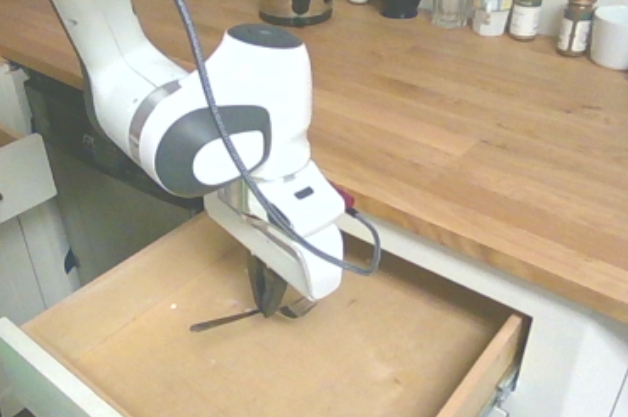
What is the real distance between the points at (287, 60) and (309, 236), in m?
0.170
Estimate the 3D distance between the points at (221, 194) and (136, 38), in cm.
21.0
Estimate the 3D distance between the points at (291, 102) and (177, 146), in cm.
11.7
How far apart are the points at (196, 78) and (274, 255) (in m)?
0.217
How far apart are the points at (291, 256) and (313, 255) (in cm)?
4.2
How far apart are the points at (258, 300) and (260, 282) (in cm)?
3.2
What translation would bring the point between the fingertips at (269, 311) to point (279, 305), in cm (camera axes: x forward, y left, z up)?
-0.9, -1.2, 0.8
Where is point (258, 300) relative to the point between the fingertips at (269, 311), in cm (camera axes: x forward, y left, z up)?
-1.2, 1.1, 1.4
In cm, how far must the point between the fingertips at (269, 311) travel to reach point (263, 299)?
3.1
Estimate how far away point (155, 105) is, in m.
0.557
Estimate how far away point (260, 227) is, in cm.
69.8
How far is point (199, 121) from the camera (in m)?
0.539
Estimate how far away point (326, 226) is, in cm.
63.3
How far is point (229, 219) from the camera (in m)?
0.740
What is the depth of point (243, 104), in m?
0.565
